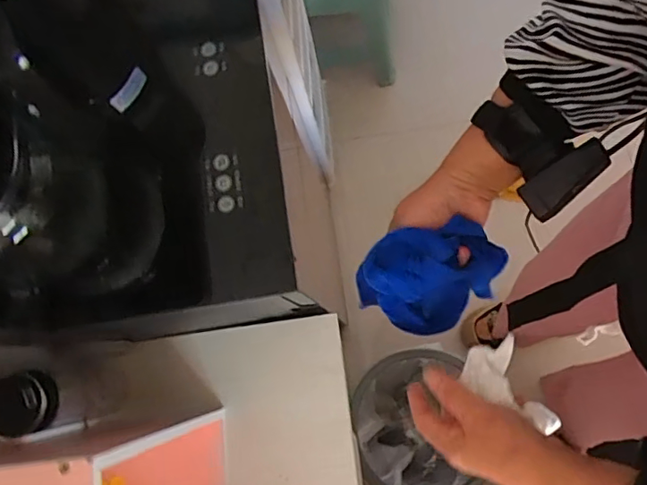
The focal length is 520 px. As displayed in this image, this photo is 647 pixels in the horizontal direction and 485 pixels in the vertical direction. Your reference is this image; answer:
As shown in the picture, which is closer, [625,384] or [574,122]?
[574,122]

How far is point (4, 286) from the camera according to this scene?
1.426 feet

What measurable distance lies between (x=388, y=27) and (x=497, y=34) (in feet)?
1.176

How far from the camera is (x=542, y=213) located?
0.401 m

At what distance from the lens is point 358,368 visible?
133.6 centimetres

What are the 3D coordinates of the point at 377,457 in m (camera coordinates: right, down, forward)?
(0.096, 0.384, 0.932)

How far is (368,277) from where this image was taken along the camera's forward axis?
16.90 inches

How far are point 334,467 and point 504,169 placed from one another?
0.466 meters

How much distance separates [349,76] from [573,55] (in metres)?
1.069

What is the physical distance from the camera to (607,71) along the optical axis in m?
0.354

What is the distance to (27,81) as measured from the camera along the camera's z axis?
1.221ft

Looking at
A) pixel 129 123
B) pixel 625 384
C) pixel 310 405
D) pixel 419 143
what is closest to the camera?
pixel 129 123

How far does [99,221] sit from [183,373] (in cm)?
29.2

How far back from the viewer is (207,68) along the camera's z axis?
1.668 ft

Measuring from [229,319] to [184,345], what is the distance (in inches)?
2.68

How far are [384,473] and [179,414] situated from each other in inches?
16.36

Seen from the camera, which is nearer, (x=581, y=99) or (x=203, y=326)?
(x=581, y=99)

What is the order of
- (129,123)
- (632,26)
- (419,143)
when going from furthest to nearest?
1. (419,143)
2. (129,123)
3. (632,26)

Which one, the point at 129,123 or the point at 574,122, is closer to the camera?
the point at 574,122

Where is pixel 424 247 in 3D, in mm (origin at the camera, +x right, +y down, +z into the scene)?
(81, 4, 416)

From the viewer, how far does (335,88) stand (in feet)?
4.515

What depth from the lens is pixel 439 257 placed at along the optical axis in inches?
16.10

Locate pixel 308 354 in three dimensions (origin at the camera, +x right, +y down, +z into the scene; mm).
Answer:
(-20, 151, 708)
